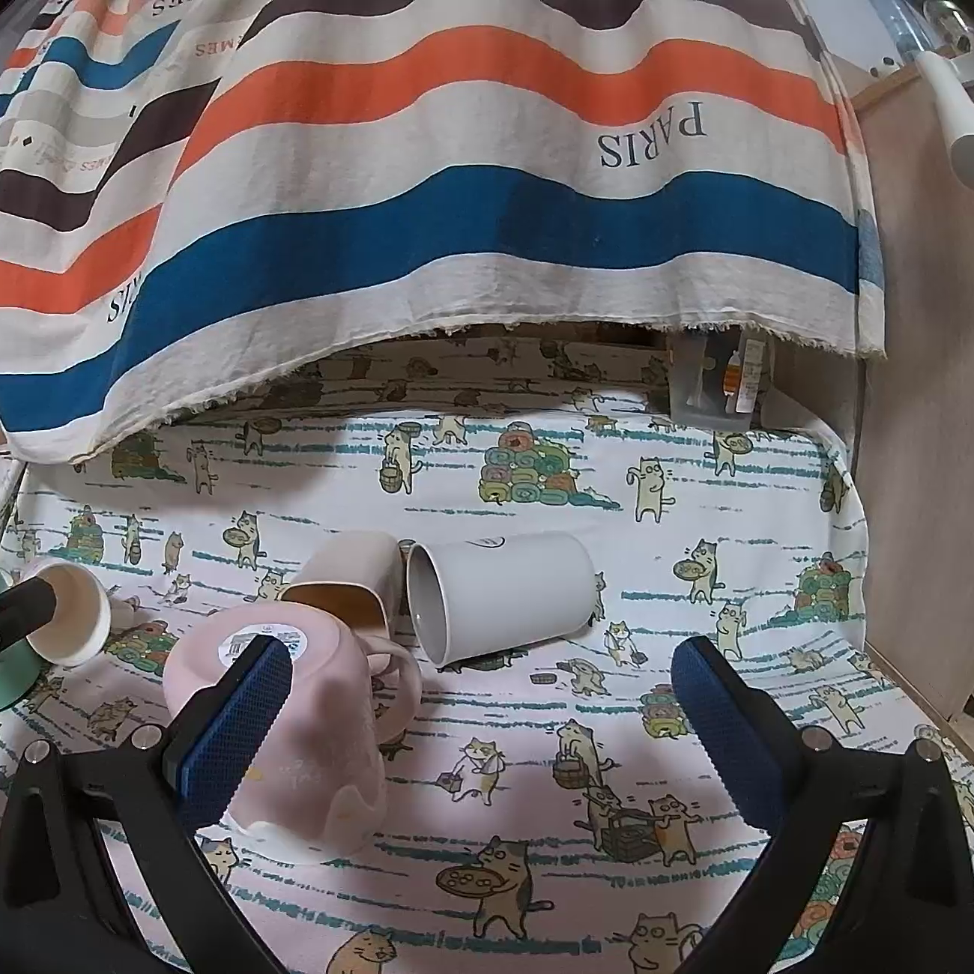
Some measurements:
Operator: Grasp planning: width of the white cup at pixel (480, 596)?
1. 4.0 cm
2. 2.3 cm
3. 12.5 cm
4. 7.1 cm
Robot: 4. 7.1 cm
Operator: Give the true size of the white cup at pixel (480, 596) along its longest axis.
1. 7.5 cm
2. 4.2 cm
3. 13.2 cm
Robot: 3. 13.2 cm
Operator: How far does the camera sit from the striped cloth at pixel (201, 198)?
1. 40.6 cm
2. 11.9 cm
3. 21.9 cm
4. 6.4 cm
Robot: 3. 21.9 cm
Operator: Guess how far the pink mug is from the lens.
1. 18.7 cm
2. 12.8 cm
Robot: 2. 12.8 cm
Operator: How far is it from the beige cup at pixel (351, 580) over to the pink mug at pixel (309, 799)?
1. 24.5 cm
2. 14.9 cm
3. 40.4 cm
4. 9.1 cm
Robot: 2. 14.9 cm
